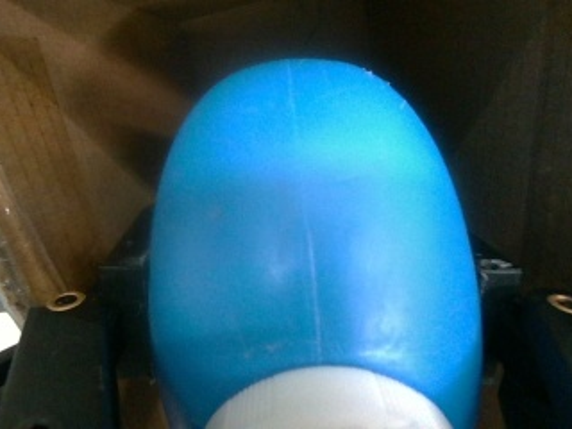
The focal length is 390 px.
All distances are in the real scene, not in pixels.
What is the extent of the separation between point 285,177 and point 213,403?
4.1 cm

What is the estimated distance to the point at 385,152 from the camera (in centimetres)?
7.4

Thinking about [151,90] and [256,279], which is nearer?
[256,279]

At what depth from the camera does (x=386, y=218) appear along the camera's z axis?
70mm

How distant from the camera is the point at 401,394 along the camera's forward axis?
6.1 centimetres

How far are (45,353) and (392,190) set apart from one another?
0.065 meters

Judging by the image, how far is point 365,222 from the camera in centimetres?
6.9

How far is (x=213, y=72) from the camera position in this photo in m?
0.195

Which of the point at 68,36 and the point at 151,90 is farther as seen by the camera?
the point at 151,90

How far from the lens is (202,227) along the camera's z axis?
0.071m

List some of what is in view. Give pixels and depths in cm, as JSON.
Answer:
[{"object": "blue plastic bottle", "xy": [311, 242], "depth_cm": 6.7}]

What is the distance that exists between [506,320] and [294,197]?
0.050m

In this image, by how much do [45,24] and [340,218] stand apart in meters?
0.064

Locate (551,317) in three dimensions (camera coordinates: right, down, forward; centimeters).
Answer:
(4.6, 1.8, 7.2)

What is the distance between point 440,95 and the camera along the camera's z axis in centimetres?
12.6

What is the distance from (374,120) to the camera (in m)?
0.077

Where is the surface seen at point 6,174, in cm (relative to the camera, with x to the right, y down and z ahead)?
(-4.3, -0.6, 5.6)
